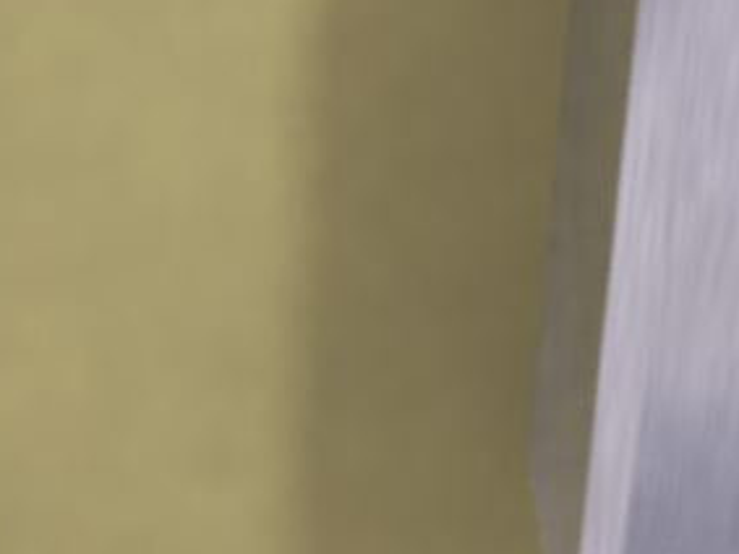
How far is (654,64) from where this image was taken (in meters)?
0.213

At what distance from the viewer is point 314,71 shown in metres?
0.298

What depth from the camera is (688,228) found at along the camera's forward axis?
1.006ft

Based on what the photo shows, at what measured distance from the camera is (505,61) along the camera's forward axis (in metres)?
0.296

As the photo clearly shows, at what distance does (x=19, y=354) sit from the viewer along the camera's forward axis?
32.5 centimetres
